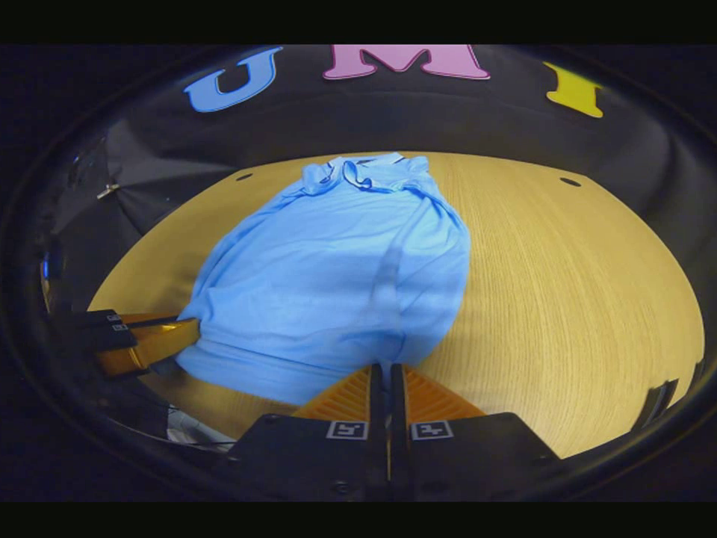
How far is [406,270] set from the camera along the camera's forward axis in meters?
0.214

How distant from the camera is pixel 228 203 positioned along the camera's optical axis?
1.549 feet

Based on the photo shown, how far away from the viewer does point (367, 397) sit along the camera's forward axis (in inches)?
3.73

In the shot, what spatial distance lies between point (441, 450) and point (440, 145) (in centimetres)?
70.4

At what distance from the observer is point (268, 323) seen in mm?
191

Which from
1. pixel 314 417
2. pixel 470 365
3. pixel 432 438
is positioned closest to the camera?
pixel 432 438

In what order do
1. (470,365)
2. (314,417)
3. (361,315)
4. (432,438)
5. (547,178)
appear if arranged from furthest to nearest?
(547,178)
(361,315)
(470,365)
(314,417)
(432,438)

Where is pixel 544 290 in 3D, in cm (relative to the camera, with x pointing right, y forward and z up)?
(18.4, 16.5, -2.0)

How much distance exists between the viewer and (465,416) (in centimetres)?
6.8

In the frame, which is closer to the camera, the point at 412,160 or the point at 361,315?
the point at 361,315

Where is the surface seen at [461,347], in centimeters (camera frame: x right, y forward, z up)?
(7.7, 14.9, -6.7)

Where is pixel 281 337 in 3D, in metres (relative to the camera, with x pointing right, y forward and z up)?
(-0.068, 0.177, -0.064)

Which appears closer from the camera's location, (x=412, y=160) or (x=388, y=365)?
(x=388, y=365)

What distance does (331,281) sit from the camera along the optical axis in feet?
0.724

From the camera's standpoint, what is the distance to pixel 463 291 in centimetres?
18.6

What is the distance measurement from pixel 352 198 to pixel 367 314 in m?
0.232

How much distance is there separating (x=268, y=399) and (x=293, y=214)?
28.6cm

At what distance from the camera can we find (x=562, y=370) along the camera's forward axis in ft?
0.341

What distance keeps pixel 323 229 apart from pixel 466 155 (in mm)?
500

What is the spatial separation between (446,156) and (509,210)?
32.0 centimetres

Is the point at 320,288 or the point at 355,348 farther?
the point at 320,288

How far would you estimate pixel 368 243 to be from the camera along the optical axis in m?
0.254

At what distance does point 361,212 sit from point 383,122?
1.363 feet
